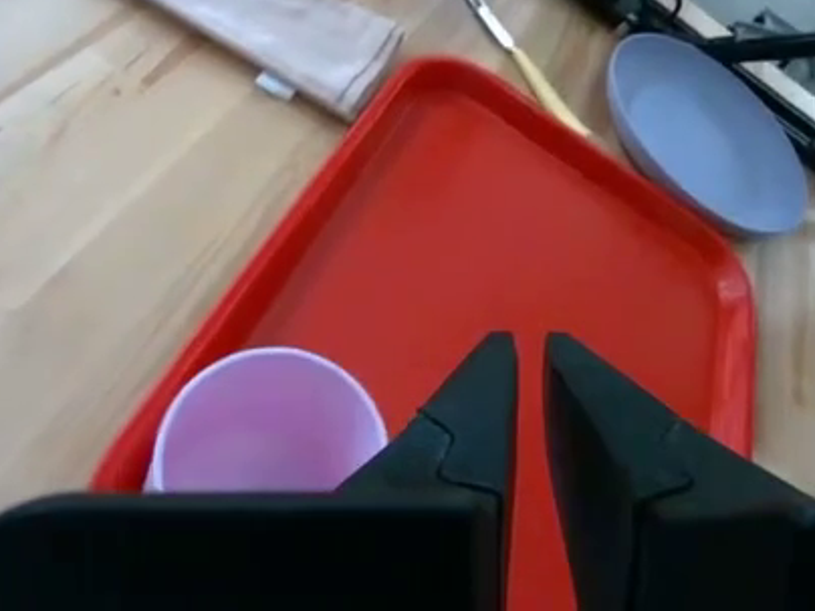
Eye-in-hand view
Query: side-to-side offset of the red tray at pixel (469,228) from fingertips
Answer in mm.
Result: Left 17 mm
Query: how much further forward from fingertips to the red tray
Answer in mm.
Result: 354 mm
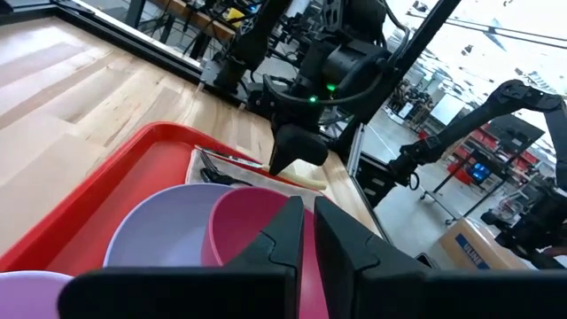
Query: side-to-side offset of the tray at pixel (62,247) from fingertips
Answer in mm.
Result: Left 195 mm
Query: how much further forward from fingertips to the tray
Answer in mm.
Result: 100 mm
